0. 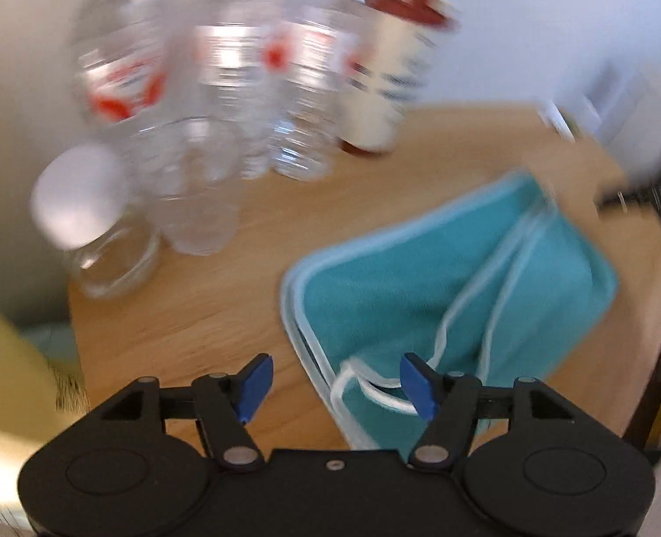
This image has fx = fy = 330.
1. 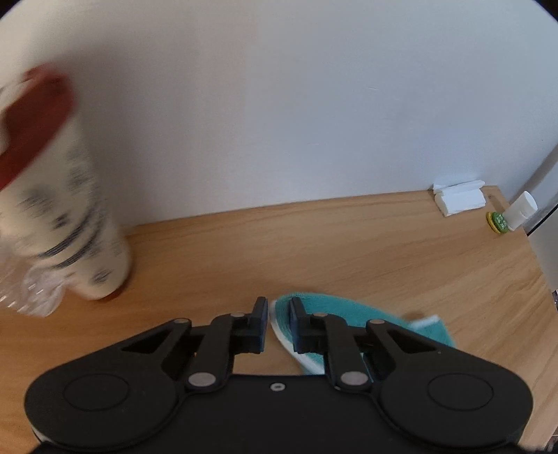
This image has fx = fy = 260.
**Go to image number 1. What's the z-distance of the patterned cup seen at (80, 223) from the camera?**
13.2 centimetres

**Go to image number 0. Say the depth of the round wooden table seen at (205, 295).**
23.1 centimetres

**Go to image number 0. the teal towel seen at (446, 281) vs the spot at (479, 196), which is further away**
the spot at (479, 196)

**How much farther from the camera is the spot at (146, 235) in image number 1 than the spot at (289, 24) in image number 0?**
5.1 centimetres

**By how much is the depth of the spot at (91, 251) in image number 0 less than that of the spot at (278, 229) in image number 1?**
8.4 centimetres

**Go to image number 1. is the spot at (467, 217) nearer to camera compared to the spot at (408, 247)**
no

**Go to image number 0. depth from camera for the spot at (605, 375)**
23.9 centimetres

